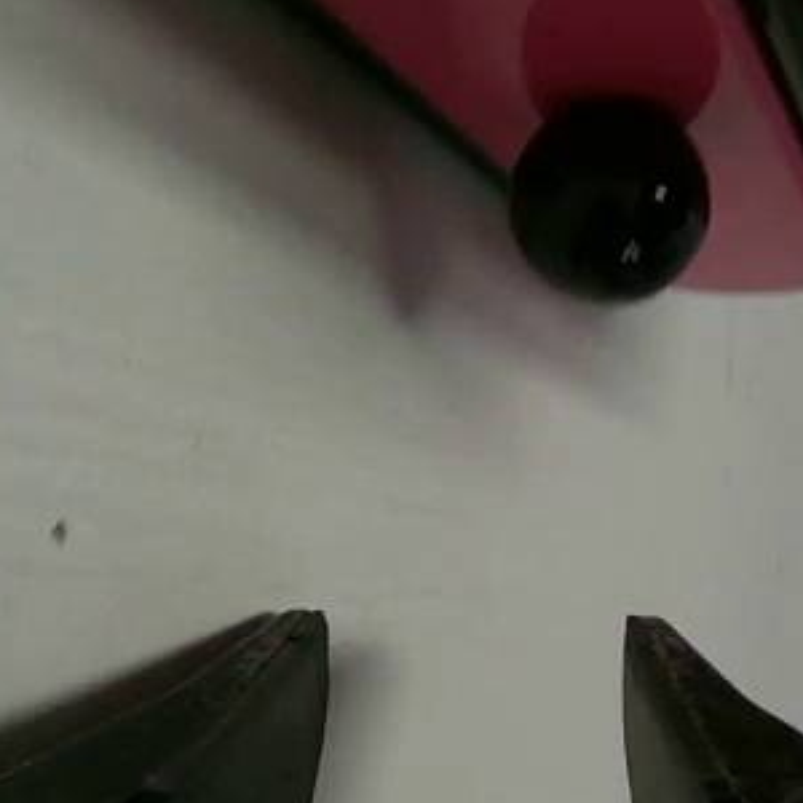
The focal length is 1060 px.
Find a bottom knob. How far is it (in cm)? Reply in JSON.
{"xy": [608, 199], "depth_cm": 14.8}
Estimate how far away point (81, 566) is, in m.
0.118
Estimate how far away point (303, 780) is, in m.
0.136
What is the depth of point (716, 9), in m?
0.126
